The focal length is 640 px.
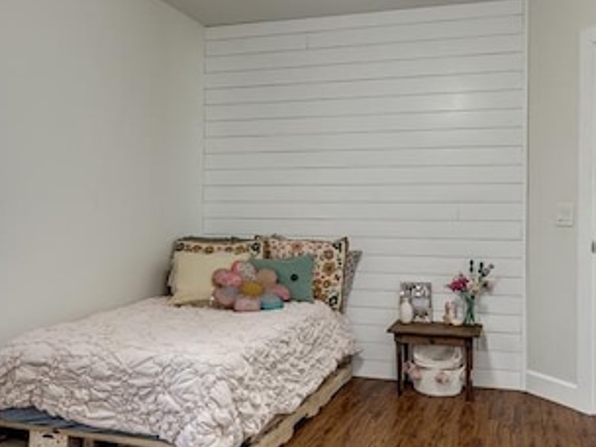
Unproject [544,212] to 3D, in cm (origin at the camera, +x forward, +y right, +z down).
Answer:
(389, 152, -7)

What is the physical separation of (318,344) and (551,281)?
1487 mm

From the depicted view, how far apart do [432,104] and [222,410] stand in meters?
2.62

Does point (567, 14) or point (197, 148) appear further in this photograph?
point (197, 148)

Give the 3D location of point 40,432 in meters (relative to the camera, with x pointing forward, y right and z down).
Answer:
(2.69, -1.06, 0.86)

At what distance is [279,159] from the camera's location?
4.59m

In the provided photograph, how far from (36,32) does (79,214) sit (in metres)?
0.93

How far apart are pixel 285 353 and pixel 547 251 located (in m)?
1.83

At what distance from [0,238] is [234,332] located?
1.12 metres

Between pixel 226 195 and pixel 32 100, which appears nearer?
pixel 32 100

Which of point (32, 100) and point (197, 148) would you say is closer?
point (32, 100)

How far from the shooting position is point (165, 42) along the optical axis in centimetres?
422

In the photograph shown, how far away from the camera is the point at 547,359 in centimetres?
388

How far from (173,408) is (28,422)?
71 cm

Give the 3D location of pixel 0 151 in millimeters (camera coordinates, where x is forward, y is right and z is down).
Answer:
(2892, -1321, -320)

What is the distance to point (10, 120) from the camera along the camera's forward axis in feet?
9.65

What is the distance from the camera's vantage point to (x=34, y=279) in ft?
10.2

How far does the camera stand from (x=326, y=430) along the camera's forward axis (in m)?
3.37

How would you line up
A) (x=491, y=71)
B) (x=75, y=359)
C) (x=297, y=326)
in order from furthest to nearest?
(x=491, y=71)
(x=297, y=326)
(x=75, y=359)

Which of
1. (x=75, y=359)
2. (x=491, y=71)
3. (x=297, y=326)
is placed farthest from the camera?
(x=491, y=71)

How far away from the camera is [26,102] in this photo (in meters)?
3.03

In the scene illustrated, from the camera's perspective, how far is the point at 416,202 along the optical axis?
4.26 meters

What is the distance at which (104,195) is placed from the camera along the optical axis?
362 cm
